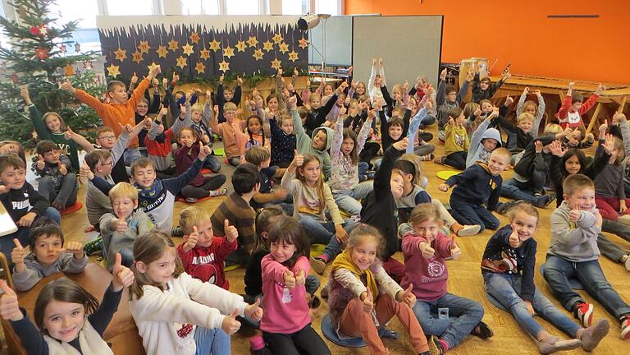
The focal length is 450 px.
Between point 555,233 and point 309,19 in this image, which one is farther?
point 309,19

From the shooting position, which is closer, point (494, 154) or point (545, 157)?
point (494, 154)

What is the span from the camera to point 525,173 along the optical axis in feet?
14.4

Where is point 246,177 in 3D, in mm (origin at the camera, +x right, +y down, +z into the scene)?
(-425, -3, 2801)

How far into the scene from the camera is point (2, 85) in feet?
15.9

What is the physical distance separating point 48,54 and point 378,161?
3.86 metres

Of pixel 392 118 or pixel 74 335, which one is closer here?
pixel 74 335

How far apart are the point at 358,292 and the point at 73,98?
4508 mm

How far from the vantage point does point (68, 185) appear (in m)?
3.92

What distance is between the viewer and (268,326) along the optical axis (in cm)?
214

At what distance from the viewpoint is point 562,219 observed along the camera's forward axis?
283 centimetres

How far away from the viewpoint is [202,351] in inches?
76.3

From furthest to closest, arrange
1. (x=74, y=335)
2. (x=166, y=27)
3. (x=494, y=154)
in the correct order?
1. (x=166, y=27)
2. (x=494, y=154)
3. (x=74, y=335)

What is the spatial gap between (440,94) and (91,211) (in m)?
5.35

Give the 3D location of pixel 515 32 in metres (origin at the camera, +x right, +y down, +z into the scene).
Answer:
(3.57, -2.58, 8.03)

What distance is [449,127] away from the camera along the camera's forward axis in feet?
17.7

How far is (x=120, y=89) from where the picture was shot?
4.80 meters

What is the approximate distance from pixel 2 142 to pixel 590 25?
25.9 feet

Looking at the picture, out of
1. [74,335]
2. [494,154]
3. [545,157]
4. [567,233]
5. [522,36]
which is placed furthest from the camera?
[522,36]

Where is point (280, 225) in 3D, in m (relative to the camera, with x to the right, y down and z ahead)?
(-0.16, 0.23, 2.15)

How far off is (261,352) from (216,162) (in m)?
3.09

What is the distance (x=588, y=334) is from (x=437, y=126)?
5143mm

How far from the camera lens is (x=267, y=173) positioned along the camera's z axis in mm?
4176
